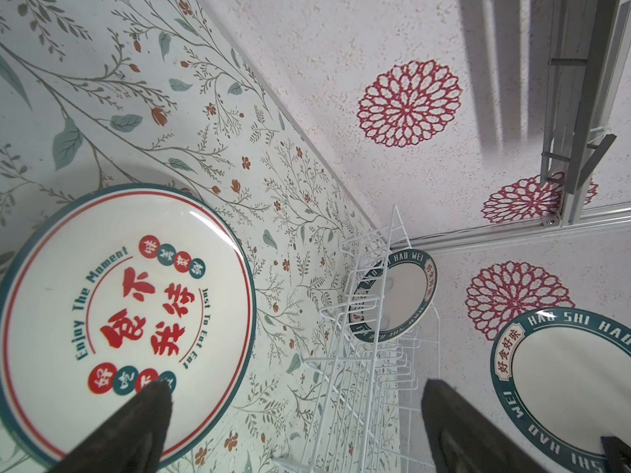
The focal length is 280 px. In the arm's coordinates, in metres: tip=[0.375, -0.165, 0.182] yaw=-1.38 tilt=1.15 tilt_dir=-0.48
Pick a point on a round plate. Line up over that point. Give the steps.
Round plate: pixel (124, 301)
Spot straight below the gripper: (80, 369)
Gap right in the image ≈ 0.019 m
Gap up in the image ≈ 0.045 m
Image right, in the arm's axes = (cos(yaw), sin(yaw)) = (cos(-1.38), sin(-1.38)) = (0.190, -0.982)
Image up, in the arm's axes = (-sin(yaw), cos(yaw)) = (0.982, 0.190)
Move = gap right · image right + gap up · image up = 0.019 · (0.190, -0.982) + 0.045 · (0.982, 0.190) = (0.048, -0.010) m
New position = tip + move = (0.375, -0.165) + (0.048, -0.010) = (0.423, -0.175) m
Length of the move = √(0.048² + (-0.010)²) = 0.049 m
Lined up to begin with (within 0.02 m)? 0.049 ≥ 0.02, so no
